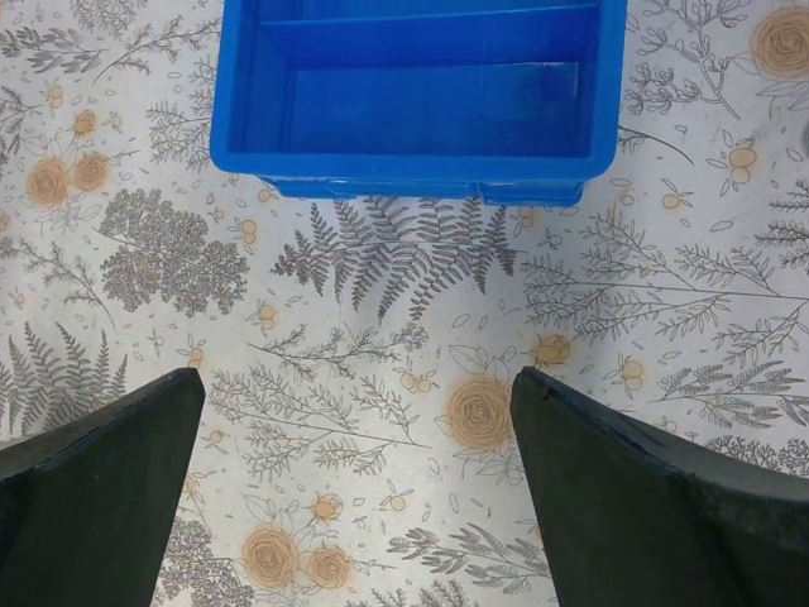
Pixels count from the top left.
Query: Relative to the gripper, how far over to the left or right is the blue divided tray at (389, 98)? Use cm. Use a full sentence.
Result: The lateral shift required before the jaws line up with the blue divided tray at (389, 98) is 2.2 cm right.
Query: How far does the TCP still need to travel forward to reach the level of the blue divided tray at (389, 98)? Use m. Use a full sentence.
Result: Along where the gripper points, the separation between its tips and the blue divided tray at (389, 98) is 0.244 m.
